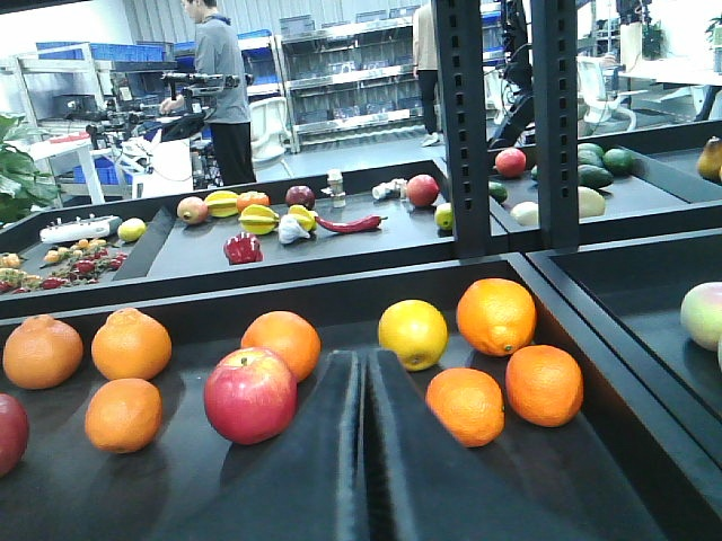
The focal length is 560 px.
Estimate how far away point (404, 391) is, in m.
0.097
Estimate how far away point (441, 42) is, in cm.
73.1
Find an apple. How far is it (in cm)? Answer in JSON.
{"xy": [252, 388], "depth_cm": 56.2}
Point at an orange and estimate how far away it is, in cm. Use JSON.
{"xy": [43, 348], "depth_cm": 73.7}
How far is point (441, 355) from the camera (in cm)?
67.7
